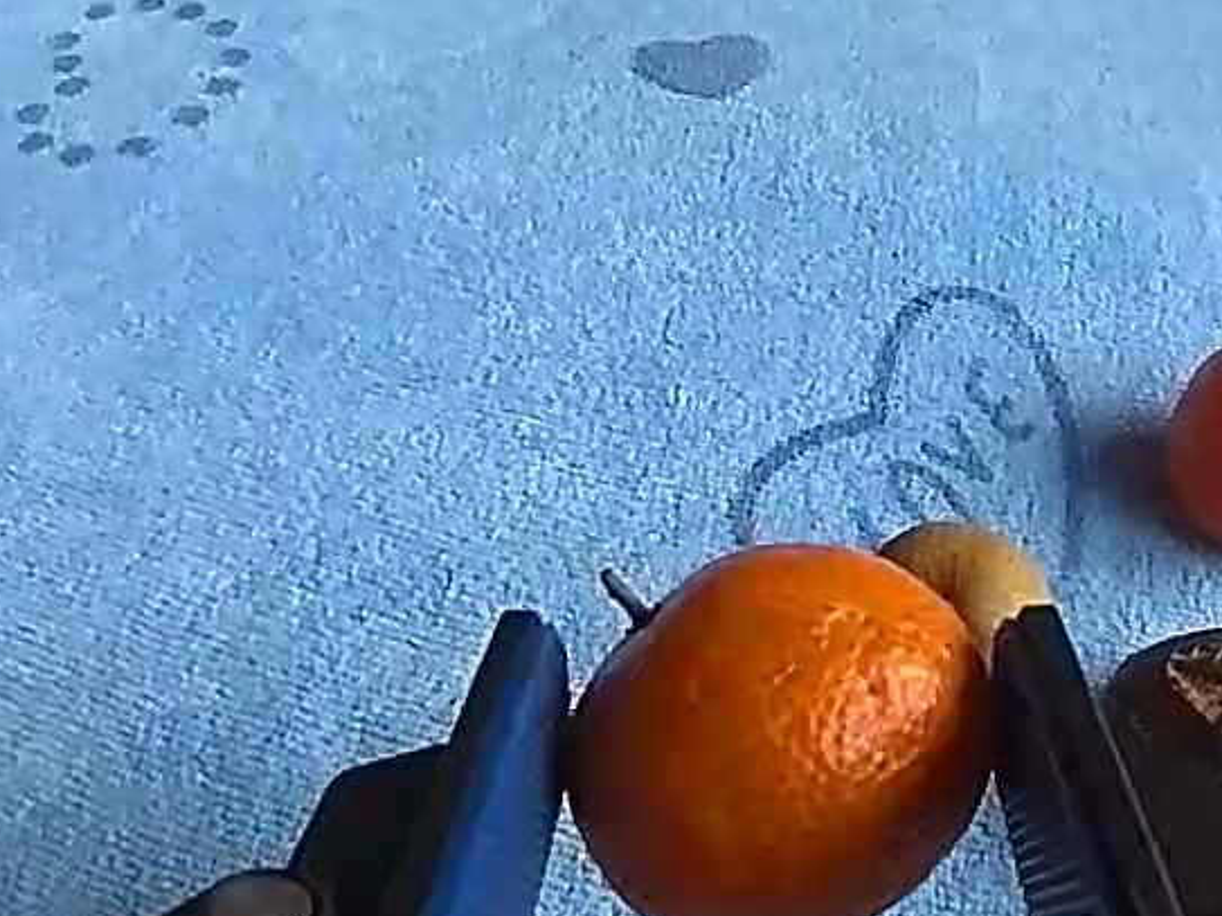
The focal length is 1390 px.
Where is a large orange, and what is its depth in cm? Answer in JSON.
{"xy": [779, 741], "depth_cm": 10.5}
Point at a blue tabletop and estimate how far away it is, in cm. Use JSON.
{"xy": [115, 383], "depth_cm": 21.2}
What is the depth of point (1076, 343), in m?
0.263
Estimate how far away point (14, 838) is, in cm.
15.0
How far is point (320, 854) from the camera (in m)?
0.084
